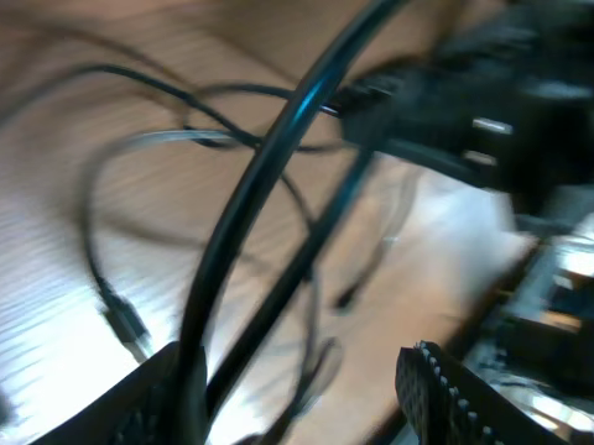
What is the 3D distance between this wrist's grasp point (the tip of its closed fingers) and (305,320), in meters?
0.217

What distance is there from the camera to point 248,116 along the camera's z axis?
0.266 metres

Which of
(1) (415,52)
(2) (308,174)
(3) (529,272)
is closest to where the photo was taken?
(2) (308,174)

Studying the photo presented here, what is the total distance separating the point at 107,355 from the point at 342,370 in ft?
0.621

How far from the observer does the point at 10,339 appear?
197 mm

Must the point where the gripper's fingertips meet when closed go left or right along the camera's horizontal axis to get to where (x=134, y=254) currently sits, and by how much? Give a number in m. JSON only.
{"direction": "left", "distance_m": 0.093}

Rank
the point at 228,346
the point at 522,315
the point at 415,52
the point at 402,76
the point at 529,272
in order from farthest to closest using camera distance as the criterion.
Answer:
the point at 529,272 → the point at 522,315 → the point at 415,52 → the point at 228,346 → the point at 402,76

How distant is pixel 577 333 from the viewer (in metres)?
0.395

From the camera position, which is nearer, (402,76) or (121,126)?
(402,76)

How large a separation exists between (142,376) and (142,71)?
0.196m

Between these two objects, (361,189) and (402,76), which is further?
(361,189)

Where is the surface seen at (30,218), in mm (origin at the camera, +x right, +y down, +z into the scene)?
(-131, -2, 198)

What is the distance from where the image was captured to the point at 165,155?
0.773 feet

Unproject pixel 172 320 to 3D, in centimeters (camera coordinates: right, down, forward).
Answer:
(-7.6, 6.0, 24.6)

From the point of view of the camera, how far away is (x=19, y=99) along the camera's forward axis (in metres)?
0.192

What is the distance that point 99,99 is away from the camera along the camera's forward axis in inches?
8.37

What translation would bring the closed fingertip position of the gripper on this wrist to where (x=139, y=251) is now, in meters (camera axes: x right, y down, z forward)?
(-0.091, -0.017, 0.136)

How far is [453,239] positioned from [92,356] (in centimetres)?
34.8

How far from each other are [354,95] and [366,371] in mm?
267

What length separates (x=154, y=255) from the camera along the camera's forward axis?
0.236 metres

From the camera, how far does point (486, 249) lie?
46.8 cm

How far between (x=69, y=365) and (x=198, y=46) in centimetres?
19.4

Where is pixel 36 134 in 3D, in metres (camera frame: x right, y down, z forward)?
(-0.127, -0.043, 0.197)

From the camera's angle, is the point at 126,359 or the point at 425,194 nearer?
the point at 126,359

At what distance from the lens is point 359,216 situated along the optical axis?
0.335m

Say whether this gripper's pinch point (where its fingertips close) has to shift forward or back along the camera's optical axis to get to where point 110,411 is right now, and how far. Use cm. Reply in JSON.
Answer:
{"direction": "back", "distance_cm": 3.2}

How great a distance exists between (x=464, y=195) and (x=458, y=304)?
0.120 metres
